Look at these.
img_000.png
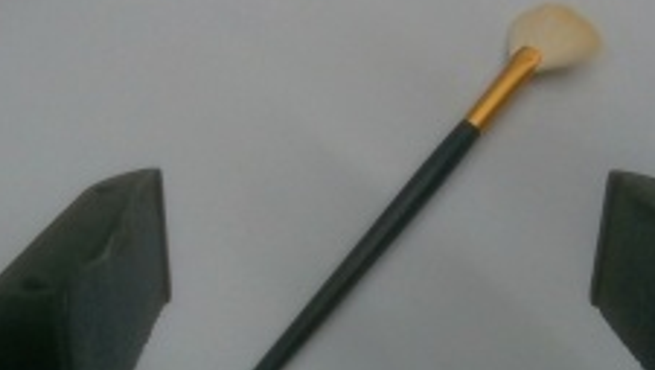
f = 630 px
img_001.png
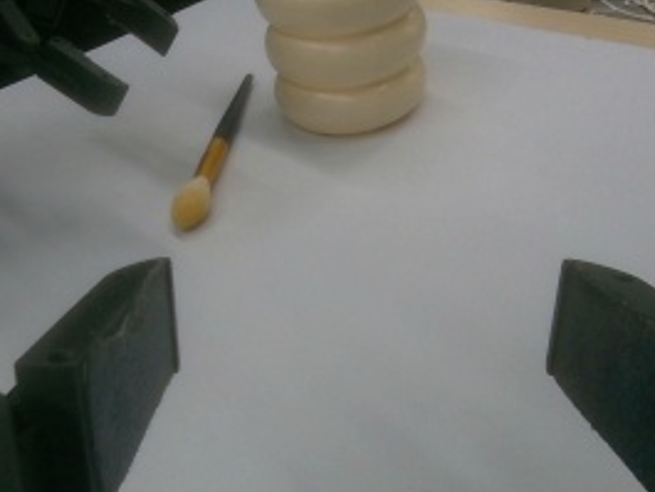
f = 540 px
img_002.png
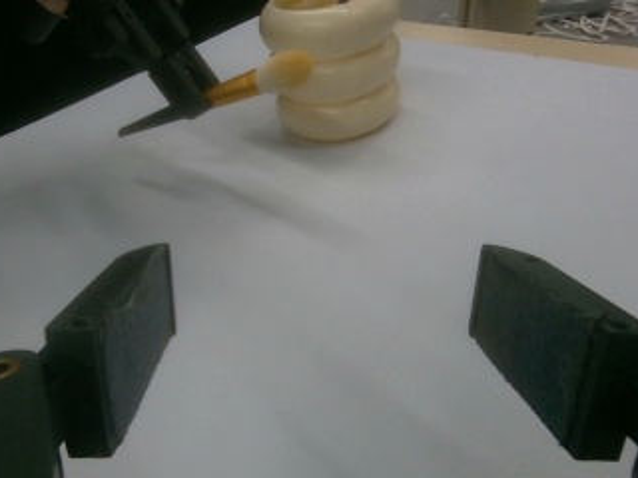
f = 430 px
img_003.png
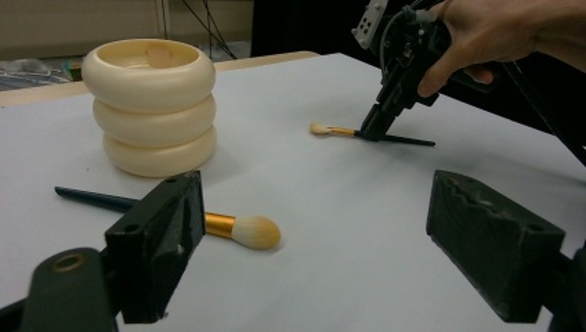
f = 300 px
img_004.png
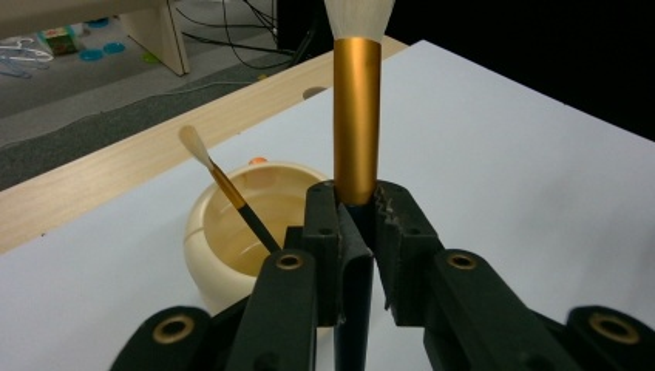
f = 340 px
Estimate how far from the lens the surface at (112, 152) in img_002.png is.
The depth is 382mm.
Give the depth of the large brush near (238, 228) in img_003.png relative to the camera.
About 218mm.
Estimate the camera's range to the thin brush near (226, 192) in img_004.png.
The camera is 194mm from the thin brush near (226, 192) in img_004.png.
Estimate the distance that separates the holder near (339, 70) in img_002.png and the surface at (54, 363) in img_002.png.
It's about 279mm.
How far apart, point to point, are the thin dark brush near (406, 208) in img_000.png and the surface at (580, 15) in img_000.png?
Approximately 88mm.
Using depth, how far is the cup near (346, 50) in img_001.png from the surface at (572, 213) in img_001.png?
roughly 150mm
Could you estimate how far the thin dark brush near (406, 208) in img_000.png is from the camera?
The camera is 177mm from the thin dark brush near (406, 208) in img_000.png.
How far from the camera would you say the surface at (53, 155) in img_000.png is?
The camera is 190mm from the surface at (53, 155) in img_000.png.
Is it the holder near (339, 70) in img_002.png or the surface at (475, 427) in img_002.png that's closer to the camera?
Looks like the surface at (475, 427) in img_002.png.
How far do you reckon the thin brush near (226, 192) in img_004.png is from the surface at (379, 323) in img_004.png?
Just about 152mm.
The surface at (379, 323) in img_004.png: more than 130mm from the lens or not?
yes
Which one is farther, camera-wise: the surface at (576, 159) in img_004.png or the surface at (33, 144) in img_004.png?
That would be the surface at (33, 144) in img_004.png.
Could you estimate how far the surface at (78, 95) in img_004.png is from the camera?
Roughly 1363mm.
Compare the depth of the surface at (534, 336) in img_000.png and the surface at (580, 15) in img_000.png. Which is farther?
I think the surface at (580, 15) in img_000.png.
